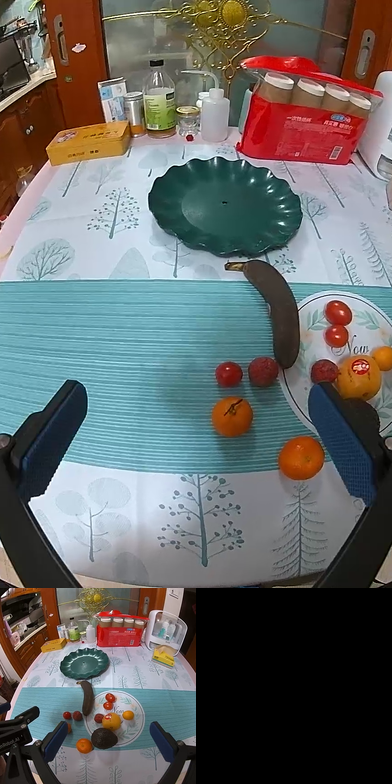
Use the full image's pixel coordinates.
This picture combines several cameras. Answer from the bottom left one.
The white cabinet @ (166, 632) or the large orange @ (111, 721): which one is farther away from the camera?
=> The white cabinet is the farther one.
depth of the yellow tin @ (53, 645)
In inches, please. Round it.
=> It's roughly 23 in from the lens.
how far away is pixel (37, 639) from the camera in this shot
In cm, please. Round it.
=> 138 cm, roughly.
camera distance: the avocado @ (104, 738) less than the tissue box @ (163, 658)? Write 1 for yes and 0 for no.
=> 1
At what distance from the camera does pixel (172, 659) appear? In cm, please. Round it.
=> That's 41 cm.
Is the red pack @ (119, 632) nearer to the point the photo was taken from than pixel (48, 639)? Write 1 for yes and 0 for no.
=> 1
